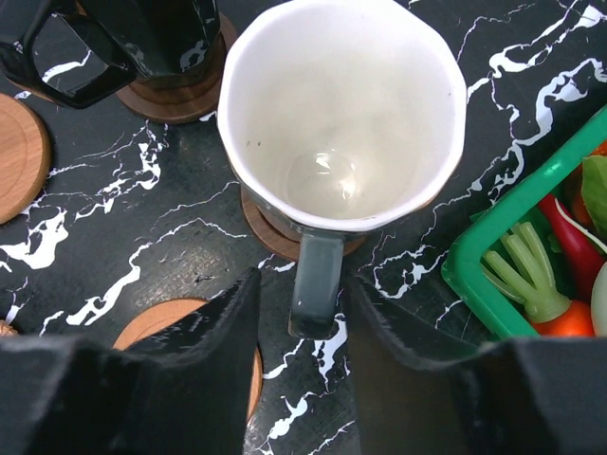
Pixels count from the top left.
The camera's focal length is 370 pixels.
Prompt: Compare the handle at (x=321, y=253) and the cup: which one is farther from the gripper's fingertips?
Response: cup

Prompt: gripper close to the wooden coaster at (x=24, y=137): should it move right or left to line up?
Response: left

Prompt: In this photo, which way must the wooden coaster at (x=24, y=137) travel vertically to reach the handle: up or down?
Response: down

